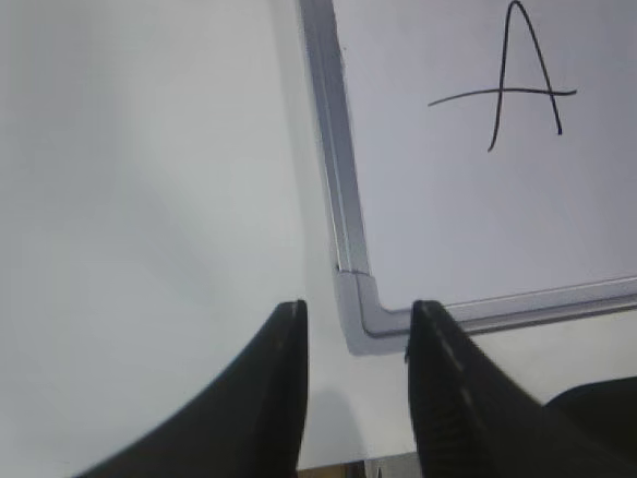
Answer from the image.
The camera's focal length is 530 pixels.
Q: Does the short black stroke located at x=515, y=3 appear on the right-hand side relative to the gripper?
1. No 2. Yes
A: 2
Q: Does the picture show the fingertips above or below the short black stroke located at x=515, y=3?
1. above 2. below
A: 2
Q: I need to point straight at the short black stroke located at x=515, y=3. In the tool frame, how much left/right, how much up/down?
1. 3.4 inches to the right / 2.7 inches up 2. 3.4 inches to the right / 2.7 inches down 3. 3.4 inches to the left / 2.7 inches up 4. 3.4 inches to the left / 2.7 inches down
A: 1
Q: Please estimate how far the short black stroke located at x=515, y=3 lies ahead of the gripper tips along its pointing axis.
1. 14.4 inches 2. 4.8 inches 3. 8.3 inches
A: 3
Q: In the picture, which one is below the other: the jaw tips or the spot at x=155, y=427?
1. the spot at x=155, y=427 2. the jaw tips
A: 1
